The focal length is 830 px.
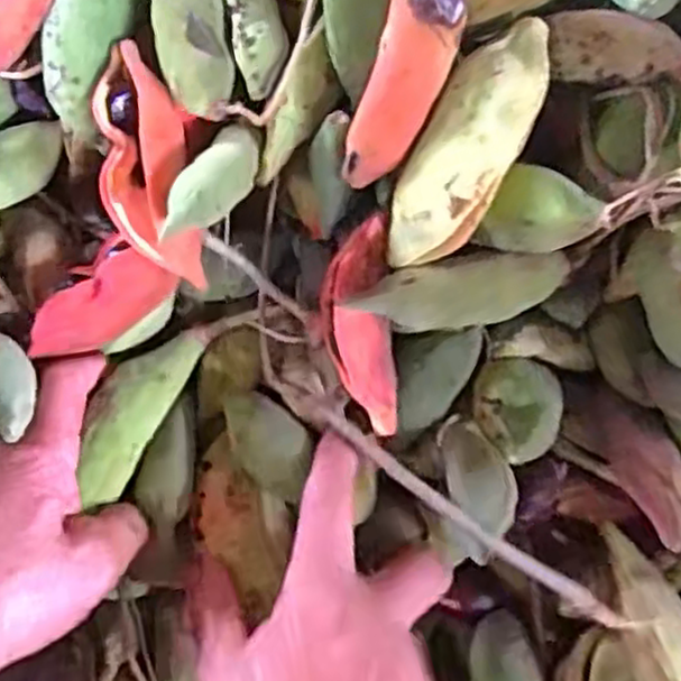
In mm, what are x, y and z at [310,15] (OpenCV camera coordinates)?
(-12, -134, 328)

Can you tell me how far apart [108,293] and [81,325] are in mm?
24

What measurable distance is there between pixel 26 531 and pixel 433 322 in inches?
7.28

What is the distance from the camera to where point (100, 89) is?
34.8cm

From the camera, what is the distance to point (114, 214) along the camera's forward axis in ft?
1.174

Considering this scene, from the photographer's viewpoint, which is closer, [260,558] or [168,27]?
[168,27]

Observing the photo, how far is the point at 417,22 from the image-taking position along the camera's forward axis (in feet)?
0.962

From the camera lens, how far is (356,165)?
0.334 m

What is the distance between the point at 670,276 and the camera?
13.19 inches

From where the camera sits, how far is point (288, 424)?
40.0 cm

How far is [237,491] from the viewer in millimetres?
403

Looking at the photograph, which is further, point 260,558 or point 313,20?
point 260,558

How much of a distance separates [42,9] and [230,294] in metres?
0.166

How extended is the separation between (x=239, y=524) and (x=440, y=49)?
226 mm

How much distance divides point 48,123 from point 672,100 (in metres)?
0.278

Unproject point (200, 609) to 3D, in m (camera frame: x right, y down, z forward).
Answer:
(-0.061, 0.107, 0.369)

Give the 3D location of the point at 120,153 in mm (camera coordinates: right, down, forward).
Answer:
(-98, -83, 355)

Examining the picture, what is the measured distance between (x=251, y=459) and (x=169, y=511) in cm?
4.3

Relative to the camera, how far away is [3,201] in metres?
0.407

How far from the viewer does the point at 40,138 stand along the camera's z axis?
391 mm

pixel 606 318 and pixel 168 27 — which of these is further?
pixel 606 318
